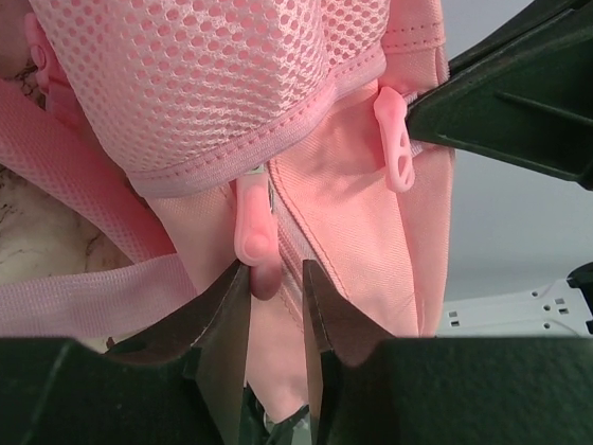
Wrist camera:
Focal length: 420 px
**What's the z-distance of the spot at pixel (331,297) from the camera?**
10.5 cm

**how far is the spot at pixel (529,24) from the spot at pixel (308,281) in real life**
12.9 cm

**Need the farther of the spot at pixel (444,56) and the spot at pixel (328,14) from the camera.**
the spot at pixel (444,56)

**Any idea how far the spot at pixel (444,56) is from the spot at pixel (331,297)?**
9.4 cm

